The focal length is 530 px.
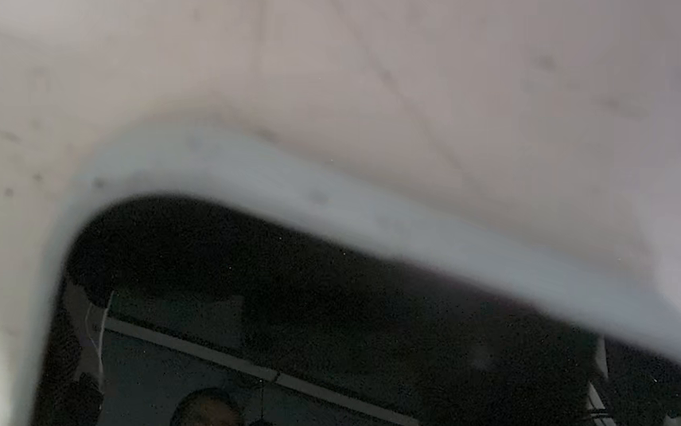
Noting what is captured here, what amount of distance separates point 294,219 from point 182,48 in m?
0.02

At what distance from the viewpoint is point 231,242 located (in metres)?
0.06

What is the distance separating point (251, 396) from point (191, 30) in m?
0.05

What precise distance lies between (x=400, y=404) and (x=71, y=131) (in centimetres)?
5.5

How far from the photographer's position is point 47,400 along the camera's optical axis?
68 millimetres

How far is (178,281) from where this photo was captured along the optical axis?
61 mm

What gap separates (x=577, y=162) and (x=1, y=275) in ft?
0.21

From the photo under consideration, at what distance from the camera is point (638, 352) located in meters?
0.08

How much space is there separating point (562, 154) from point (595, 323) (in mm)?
24

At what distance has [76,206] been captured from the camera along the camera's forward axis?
0.179 feet

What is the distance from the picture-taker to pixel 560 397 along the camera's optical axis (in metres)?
0.08

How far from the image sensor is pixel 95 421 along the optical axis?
0.07m

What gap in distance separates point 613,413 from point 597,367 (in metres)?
0.01

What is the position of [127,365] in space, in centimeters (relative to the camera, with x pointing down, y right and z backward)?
(1.9, -2.9, -6.7)

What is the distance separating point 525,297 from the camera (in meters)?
0.07

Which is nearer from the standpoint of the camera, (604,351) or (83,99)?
(83,99)

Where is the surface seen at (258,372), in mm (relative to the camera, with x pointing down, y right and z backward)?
(20, -11, -70)

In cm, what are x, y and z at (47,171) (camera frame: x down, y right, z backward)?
(-0.4, -3.1, -5.2)

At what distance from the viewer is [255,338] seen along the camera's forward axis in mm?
67

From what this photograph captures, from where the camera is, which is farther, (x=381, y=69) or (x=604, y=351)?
(x=604, y=351)

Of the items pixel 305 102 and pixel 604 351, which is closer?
pixel 305 102
